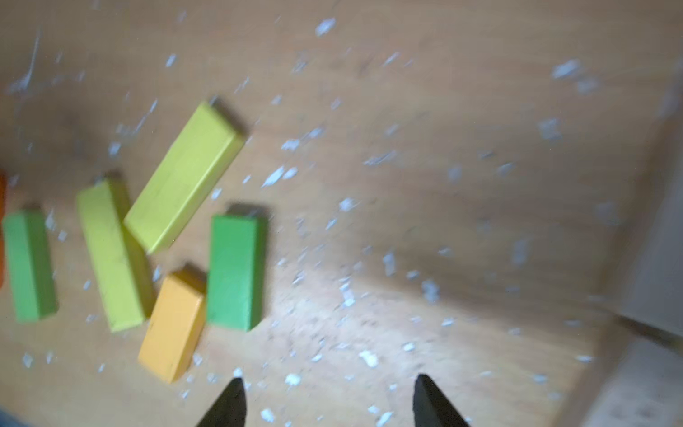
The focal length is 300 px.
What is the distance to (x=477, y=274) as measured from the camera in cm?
15.6

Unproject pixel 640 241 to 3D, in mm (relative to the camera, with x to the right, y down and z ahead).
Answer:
(122, 11, 134)

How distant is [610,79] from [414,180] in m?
0.091

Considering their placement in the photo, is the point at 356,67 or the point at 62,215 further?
the point at 62,215

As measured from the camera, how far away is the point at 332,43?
0.548ft

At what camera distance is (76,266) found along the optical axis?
21.0cm

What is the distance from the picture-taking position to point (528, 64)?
0.149 meters

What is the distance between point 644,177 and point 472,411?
0.128 m

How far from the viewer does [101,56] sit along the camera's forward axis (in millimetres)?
198

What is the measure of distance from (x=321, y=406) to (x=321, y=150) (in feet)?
0.454

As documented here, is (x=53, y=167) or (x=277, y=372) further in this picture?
(x=53, y=167)

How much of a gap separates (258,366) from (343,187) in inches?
4.55

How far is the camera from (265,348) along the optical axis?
181 millimetres

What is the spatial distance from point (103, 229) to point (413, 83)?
20.7 cm

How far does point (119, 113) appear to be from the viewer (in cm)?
19.8

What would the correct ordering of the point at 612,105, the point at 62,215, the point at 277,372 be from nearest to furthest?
the point at 612,105, the point at 277,372, the point at 62,215

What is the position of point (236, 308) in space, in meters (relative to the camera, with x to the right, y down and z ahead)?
(-0.060, 0.050, 0.167)

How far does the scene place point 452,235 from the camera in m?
0.158

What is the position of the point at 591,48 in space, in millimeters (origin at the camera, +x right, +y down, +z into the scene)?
(110, -68, 144)

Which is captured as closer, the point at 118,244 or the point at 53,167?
the point at 118,244

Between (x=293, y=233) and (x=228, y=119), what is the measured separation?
76mm

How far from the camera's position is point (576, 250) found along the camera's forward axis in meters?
0.148

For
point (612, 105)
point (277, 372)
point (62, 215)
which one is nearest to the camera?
point (612, 105)
